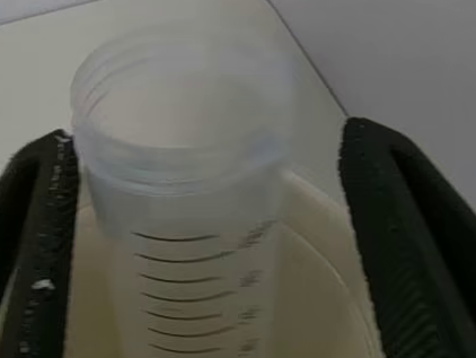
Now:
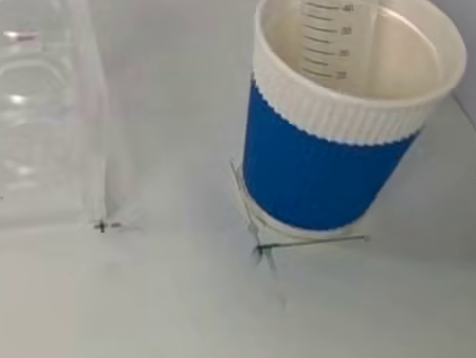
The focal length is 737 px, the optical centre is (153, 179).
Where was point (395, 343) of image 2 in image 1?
out of view
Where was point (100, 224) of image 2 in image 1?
out of view
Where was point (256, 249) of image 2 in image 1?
out of view
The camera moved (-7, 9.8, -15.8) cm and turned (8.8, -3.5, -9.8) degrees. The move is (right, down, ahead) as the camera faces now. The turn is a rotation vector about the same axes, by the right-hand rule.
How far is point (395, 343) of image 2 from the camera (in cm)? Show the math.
Match in image 1: out of view, so can't triangulate
Depth by eye: about 28.7 cm
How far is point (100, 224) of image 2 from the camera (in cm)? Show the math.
Match in image 1: out of view, so can't triangulate
Depth by eye: about 31.5 cm
